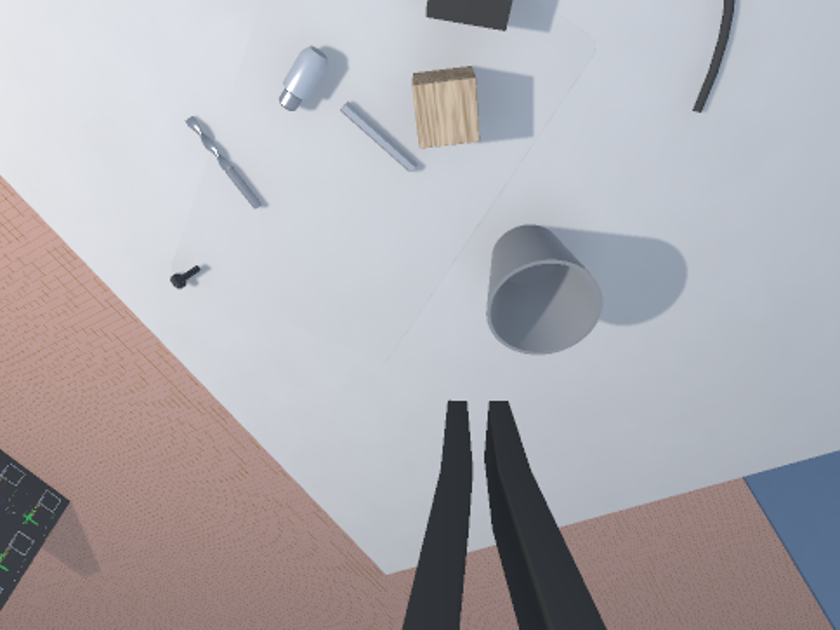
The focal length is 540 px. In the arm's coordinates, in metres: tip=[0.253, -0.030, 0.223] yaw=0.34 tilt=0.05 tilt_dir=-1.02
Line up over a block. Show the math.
Block: at (446, 106)
Going straight down, the gripper lands at: (442, 114)
Offset right in the image ≈ 0.003 m
Offset up in the image ≈ 0.005 m
Image right, in the arm's axes = (cos(yaw), sin(yaw)) = (cos(0.34), sin(0.34)) = (0.943, 0.333)
Image up, in the arm's axes = (-sin(yaw), cos(yaw)) = (-0.333, 0.943)
Move = offset right × image right + offset up × image up = 0.003 × (0.943, 0.333) + 0.005 × (-0.333, 0.943) = (0.001, 0.006) m
Goal = tip + move = (0.253, -0.030) + (0.001, 0.006) = (0.254, -0.024) m
Distance to move = √(0.001² + 0.006²) = 0.006 m
Lined up before the move (within 0.02 m)? 0.006 < 0.02, so yes
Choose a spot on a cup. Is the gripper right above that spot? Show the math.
Cup: at (540, 294)
Going straight down, the gripper lands at: (442, 114)
Offset right in the image ≈ 0.092 m
Offset up in the image ≈ -0.162 m
Image right, in the arm's axes = (cos(yaw), sin(yaw)) = (cos(0.34), sin(0.34)) = (0.943, 0.333)
Image up, in the arm's axes = (-sin(yaw), cos(yaw)) = (-0.333, 0.943)
Move = offset right × image right + offset up × image up = 0.092 × (0.943, 0.333) + (-0.162) × (-0.333, 0.943) = (0.141, -0.122) m
Goal = tip + move = (0.253, -0.030) + (0.141, -0.122) = (0.394, -0.152) m
Distance to move = √(0.141² + (-0.122)²) = 0.186 m
Lined up (within 0.02 m)? 0.186 ≥ 0.02, so no
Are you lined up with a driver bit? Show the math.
Driver bit: at (379, 136)
Going straight down, the gripper lands at: (442, 114)
Offset right in the image ≈ -0.047 m
Offset up in the image ≈ -0.026 m
Image right, in the arm's axes = (cos(yaw), sin(yaw)) = (cos(0.34), sin(0.34)) = (0.943, 0.333)
Image up, in the arm's axes = (-sin(yaw), cos(yaw)) = (-0.333, 0.943)
Move = offset right × image right + offset up × image up = -0.047 × (0.943, 0.333) + (-0.026) × (-0.333, 0.943) = (-0.036, -0.040) m
Goal = tip + move = (0.253, -0.030) + (-0.036, -0.040) = (0.217, -0.070) m
Distance to move = √((-0.036)² + (-0.040)²) = 0.054 m
Lined up (within 0.02 m)? 0.054 ≥ 0.02, so no
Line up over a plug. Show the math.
Plug: at (302, 77)
Going straight down, the gripper lands at: (442, 114)
Offset right in the image ≈ -0.098 m
Offset up in the image ≈ 0.020 m
Image right, in the arm's axes = (cos(yaw), sin(yaw)) = (cos(0.34), sin(0.34)) = (0.943, 0.333)
Image up, in the arm's axes = (-sin(yaw), cos(yaw)) = (-0.333, 0.943)
Move = offset right × image right + offset up × image up = -0.098 × (0.943, 0.333) + 0.020 × (-0.333, 0.943) = (-0.099, -0.014) m
Goal = tip + move = (0.253, -0.030) + (-0.099, -0.014) = (0.154, -0.044) m
Distance to move = √((-0.099)² + (-0.014)²) = 0.100 m
Lined up before the move (within 0.02 m)? 0.100 ≥ 0.02, so no
